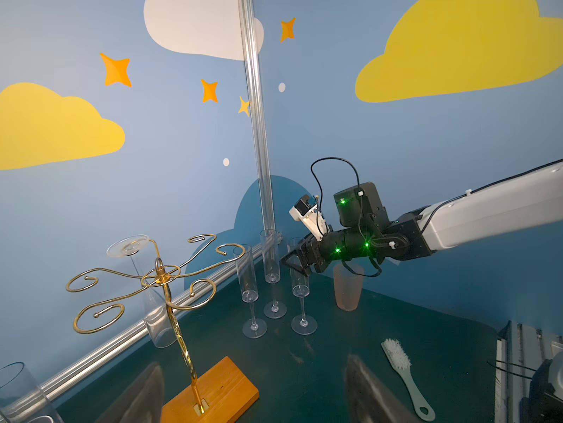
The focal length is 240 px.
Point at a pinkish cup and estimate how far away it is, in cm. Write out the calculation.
Position in the image: (347, 289)
Edges: (334, 287), (362, 287)
Size in the image = 362 - 334 = 28 px
Physical size: about 7.4 cm
Depth = focal length * physical size / size in the image = 240 * 7.4 / 28 = 63.4 cm
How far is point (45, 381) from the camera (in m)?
0.52
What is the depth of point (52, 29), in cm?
42.3
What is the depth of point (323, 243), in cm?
48.3
